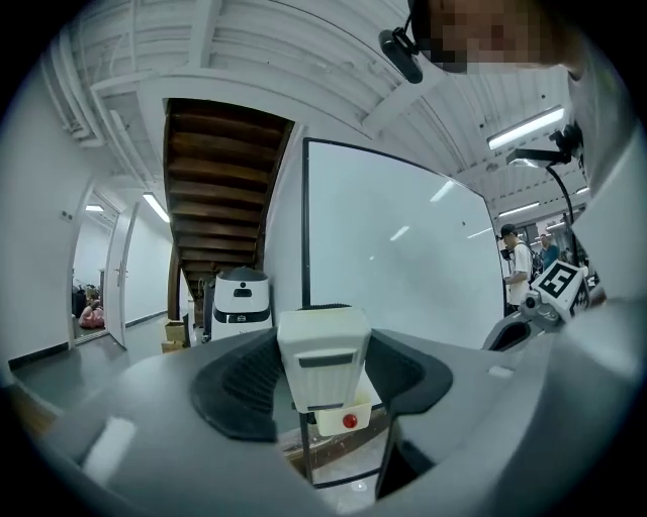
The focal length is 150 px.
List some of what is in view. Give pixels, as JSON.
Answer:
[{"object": "white eraser", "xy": [321, 356]}]

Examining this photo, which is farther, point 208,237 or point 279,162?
point 208,237

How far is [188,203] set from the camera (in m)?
1.485

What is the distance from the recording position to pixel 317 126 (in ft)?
3.943

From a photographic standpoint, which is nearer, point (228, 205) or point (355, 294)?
point (355, 294)

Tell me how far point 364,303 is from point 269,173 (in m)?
1.843

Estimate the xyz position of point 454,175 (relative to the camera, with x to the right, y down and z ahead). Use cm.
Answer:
(231.7, -144.4, 200.6)

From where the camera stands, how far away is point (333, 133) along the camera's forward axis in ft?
4.209

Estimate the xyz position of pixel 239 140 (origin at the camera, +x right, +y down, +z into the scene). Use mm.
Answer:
(-891, -1236, 1271)

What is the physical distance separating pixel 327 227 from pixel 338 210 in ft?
0.218

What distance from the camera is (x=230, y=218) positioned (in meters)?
1.792

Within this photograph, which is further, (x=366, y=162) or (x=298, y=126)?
(x=298, y=126)

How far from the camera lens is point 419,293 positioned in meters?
0.441

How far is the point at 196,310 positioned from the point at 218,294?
224.7cm

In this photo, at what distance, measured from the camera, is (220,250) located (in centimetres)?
217.8

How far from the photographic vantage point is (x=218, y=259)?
214.2 cm

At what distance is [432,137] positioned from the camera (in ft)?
4.626

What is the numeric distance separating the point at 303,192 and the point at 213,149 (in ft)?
5.236
